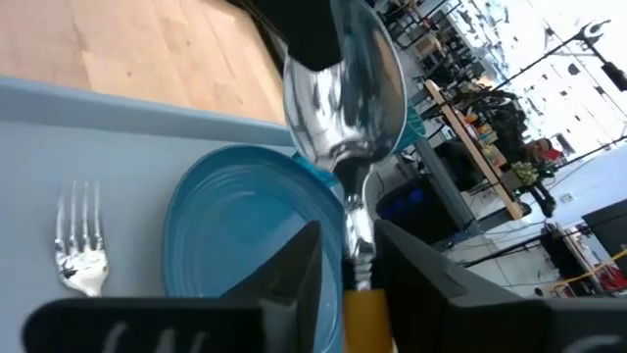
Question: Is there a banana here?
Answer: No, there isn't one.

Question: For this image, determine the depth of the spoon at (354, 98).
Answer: 11.2 centimetres

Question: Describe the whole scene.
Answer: A shiny spoon with a yellow-orange handle is held between dark gripper fingers in front of a round blue plate. A fork lies to the left on a grey-blue surface, beside a light wooden surface. Behind, a cluttered room with tables and equipment appears tilted.

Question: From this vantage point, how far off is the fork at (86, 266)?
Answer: 19.1 centimetres

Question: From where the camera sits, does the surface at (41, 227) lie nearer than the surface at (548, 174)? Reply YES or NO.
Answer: YES

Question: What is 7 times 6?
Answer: 42

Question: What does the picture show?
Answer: A black robot gripper holds a shiny metal spoon above a blue plate, with a fork lying nearby.

